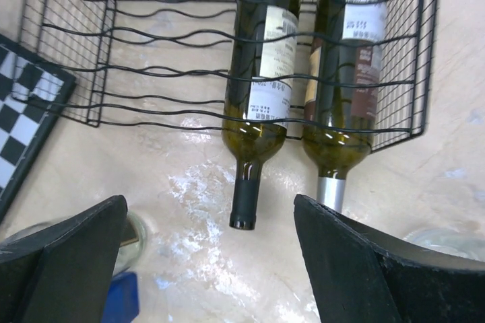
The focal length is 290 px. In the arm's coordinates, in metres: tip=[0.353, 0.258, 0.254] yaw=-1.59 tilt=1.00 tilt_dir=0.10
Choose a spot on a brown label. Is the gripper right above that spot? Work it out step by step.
Brown label: at (368, 54)
Spot straight below the gripper: (238, 217)
Offset right in the picture ~ 0.137 m
Offset up in the picture ~ 0.161 m
Picture right, in the arm's axes = (cos(yaw), sin(yaw)) = (cos(-1.59), sin(-1.59)) = (-0.019, -1.000)
Picture up, in the arm's axes = (-sin(yaw), cos(yaw)) = (1.000, -0.019)
Move = offset right * picture right + offset up * picture up = 0.137 * (-0.019, -1.000) + 0.161 * (1.000, -0.019) = (0.158, -0.140) m
New position = tip + move = (0.353, 0.258) + (0.158, -0.140) = (0.511, 0.118) m
Length of the move = sqrt(0.158**2 + (-0.140)**2) = 0.211 m
Lined up (within 0.02 m)? 0.211 >= 0.02, so no
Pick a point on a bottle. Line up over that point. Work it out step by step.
Bottle: at (258, 100)
Spot straight below the gripper: (238, 217)
Offset right in the picture ~ 0.026 m
Offset up in the picture ~ 0.119 m
Picture right, in the arm's axes = (cos(yaw), sin(yaw)) = (cos(-1.59), sin(-1.59)) = (-0.019, -1.000)
Picture up, in the arm's axes = (-sin(yaw), cos(yaw)) = (1.000, -0.019)
Move = offset right * picture right + offset up * picture up = 0.026 * (-0.019, -1.000) + 0.119 * (1.000, -0.019) = (0.119, -0.028) m
New position = tip + move = (0.353, 0.258) + (0.119, -0.028) = (0.472, 0.230) m
Length of the move = sqrt(0.119**2 + (-0.028)**2) = 0.122 m
Lined up before moving (within 0.02 m)? 0.122 >= 0.02, so no
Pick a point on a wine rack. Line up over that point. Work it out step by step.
Wine rack: at (75, 31)
Spot straight below the gripper: (238, 217)
Offset right in the picture ~ -0.244 m
Offset up in the picture ~ 0.278 m
Picture right, in the arm's axes = (cos(yaw), sin(yaw)) = (cos(-1.59), sin(-1.59)) = (-0.019, -1.000)
Picture up, in the arm's axes = (-sin(yaw), cos(yaw)) = (1.000, -0.019)
Move = offset right * picture right + offset up * picture up = -0.244 * (-0.019, -1.000) + 0.278 * (1.000, -0.019) = (0.283, 0.239) m
New position = tip + move = (0.353, 0.258) + (0.283, 0.239) = (0.636, 0.497) m
Length of the move = sqrt(0.283**2 + 0.239**2) = 0.370 m
Lined up before moving (within 0.02 m)? 0.370 >= 0.02, so no
